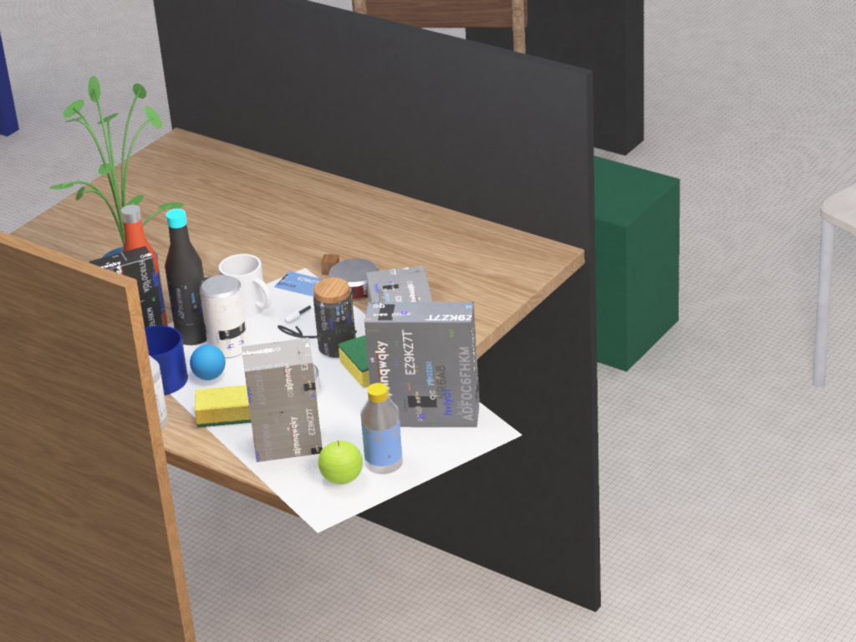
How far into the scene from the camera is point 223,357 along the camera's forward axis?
317.3 centimetres

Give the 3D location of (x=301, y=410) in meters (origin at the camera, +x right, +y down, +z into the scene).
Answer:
(-0.186, 0.131, 2.962)

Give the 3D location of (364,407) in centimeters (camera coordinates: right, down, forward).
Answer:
(-9.2, 12.6, 292.2)

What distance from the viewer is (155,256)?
3.24 metres

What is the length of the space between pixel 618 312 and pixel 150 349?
1541 millimetres

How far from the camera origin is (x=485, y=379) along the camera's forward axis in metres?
3.75

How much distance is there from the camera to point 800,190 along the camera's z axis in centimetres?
519.2

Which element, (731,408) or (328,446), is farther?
(731,408)

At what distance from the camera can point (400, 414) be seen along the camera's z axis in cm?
304.0

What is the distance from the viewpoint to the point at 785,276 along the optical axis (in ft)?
15.93

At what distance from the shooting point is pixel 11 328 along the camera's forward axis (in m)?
2.63

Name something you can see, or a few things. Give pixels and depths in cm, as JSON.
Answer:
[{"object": "ball", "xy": [207, 362], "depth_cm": 315.2}, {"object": "can", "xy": [224, 314], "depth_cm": 318.8}]

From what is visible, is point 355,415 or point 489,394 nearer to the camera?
point 355,415

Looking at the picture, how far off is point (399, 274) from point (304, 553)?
98.2 cm

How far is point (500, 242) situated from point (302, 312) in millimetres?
391

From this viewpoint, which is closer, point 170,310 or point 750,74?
point 170,310

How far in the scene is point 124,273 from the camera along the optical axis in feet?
10.33

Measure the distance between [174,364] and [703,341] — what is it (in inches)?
71.80
